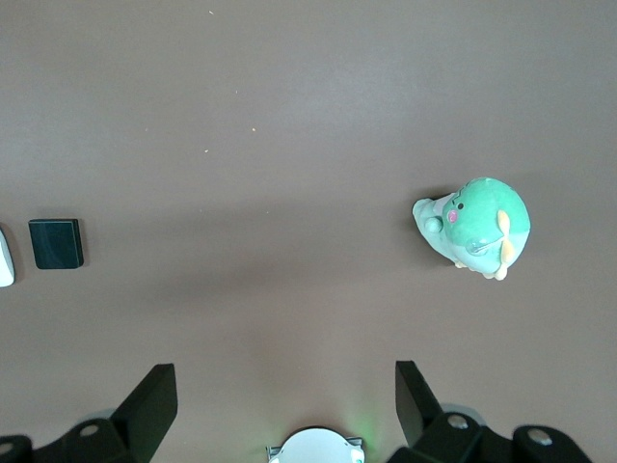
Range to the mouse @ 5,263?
Close to 0.616 m.
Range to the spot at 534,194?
Close to 0.624 m.
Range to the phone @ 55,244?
Close to 0.613 m.
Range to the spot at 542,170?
Close to 0.615 m.
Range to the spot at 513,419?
Close to 0.726 m.
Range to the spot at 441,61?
Close to 0.574 m.
